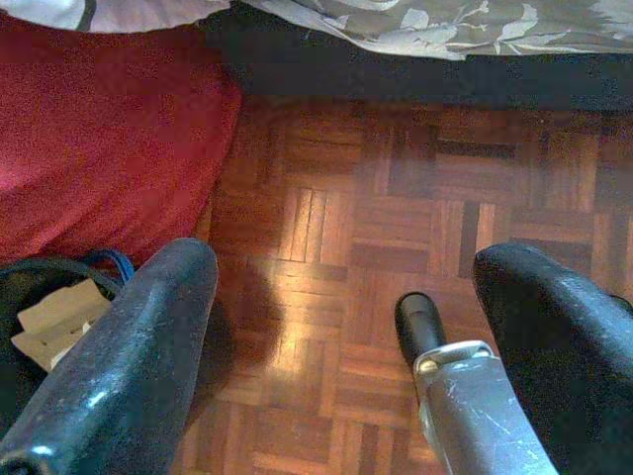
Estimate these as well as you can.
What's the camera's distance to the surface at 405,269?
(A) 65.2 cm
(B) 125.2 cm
A

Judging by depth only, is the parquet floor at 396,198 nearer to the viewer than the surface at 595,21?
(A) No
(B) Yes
A

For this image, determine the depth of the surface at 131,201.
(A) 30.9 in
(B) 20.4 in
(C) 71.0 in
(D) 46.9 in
B

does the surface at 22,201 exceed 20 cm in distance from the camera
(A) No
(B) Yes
B

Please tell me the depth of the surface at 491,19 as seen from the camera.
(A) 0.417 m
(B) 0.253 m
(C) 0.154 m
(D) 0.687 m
A

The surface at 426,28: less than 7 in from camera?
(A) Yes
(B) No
B

